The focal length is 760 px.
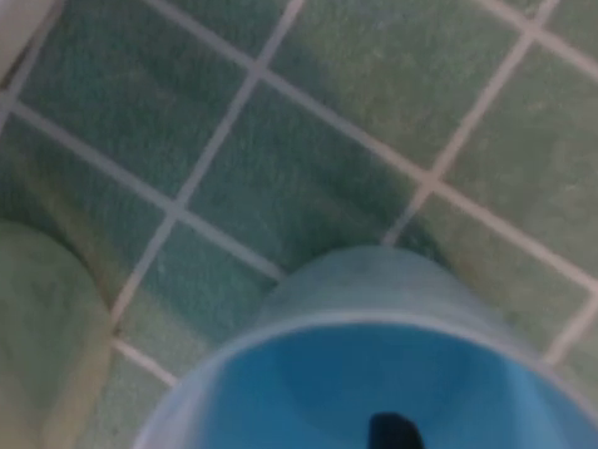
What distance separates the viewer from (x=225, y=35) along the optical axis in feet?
0.592

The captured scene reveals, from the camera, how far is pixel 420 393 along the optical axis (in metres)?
0.189

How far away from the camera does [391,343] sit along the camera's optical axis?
0.187 m

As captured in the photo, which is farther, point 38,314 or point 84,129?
point 84,129

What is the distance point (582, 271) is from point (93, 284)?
12.1cm

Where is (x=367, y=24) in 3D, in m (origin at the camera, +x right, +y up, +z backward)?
(0.016, 0.046, -0.178)

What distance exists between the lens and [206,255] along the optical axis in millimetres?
191

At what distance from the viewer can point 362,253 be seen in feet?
0.575

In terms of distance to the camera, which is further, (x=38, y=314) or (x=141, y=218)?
(x=141, y=218)

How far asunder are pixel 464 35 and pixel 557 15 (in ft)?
0.067

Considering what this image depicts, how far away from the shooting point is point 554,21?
17.6 cm

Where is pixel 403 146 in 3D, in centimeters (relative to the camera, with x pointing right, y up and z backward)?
(2.5, 1.9, -18.3)

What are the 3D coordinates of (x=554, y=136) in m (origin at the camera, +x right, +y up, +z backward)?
(0.059, 0.020, -0.180)

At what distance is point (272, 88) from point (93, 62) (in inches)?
1.72

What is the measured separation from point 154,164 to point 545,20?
3.80 inches

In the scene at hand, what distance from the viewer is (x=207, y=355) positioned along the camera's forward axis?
0.197 metres

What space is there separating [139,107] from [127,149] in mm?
11

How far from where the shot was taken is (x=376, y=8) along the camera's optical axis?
0.177 meters

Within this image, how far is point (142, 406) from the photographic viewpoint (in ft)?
0.660

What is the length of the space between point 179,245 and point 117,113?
3.6cm
